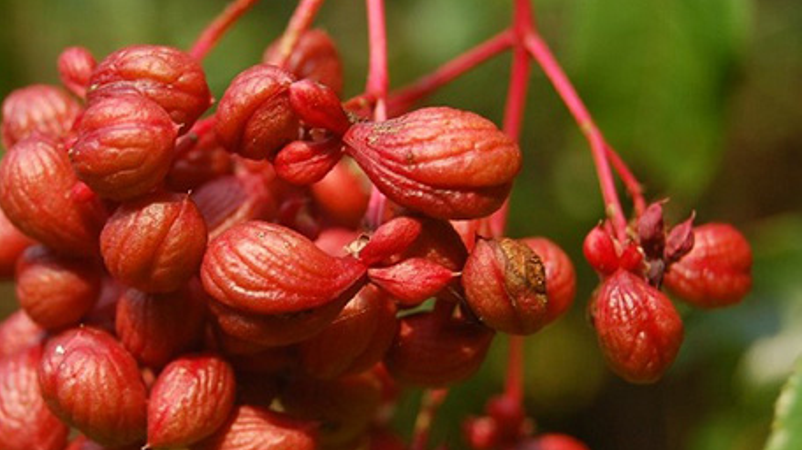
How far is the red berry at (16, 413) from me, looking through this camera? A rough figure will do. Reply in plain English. It's roughly 6 inches from the lens.
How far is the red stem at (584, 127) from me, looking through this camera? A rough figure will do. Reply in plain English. It's about 6 inches away.
